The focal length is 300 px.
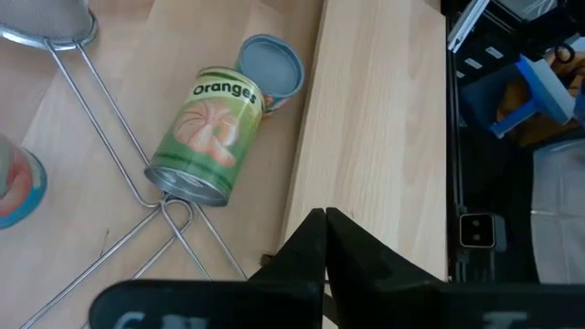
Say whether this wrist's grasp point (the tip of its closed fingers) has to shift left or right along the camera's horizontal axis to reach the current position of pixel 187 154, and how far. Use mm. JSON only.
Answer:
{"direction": "left", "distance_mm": 85}

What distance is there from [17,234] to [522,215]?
794 millimetres

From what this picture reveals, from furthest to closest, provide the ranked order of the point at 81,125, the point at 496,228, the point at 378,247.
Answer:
the point at 496,228 > the point at 81,125 > the point at 378,247

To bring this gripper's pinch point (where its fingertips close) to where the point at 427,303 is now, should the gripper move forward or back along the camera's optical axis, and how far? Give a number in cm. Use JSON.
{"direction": "back", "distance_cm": 7.2}

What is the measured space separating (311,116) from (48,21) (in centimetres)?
22.7

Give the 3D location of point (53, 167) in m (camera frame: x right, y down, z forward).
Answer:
(-0.188, 0.000, 0.228)

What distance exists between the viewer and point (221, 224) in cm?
27.4

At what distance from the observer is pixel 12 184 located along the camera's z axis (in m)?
0.175

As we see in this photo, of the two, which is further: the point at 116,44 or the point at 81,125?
the point at 116,44

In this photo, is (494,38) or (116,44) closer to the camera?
(116,44)

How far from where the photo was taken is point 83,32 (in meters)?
0.245

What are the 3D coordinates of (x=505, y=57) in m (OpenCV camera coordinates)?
(0.453, -0.237, 0.630)

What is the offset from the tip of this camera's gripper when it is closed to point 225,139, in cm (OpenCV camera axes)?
(-6.3, -4.0, 11.4)

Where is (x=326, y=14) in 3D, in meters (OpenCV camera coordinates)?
(0.036, -0.176, 0.338)

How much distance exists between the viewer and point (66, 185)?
229 mm

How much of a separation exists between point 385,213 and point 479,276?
18.6 centimetres

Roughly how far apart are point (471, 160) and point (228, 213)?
1.993ft

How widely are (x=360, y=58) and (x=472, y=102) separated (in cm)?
81.9

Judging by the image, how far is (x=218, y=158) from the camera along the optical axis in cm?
21.6

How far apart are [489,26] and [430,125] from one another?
0.369m

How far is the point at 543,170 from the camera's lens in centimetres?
63.4

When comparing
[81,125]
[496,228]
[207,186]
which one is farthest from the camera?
[496,228]

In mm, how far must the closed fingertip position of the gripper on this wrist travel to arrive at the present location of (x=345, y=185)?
188

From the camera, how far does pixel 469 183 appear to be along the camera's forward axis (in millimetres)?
649

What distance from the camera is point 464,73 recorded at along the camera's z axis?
0.694 m

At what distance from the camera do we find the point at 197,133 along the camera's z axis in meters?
0.216

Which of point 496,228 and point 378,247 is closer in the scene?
point 378,247
